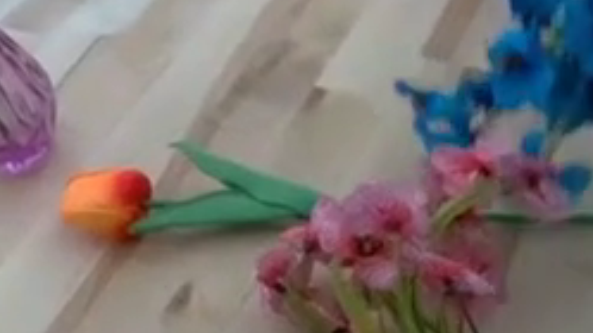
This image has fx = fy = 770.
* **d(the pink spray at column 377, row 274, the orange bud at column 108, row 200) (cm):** 14.2
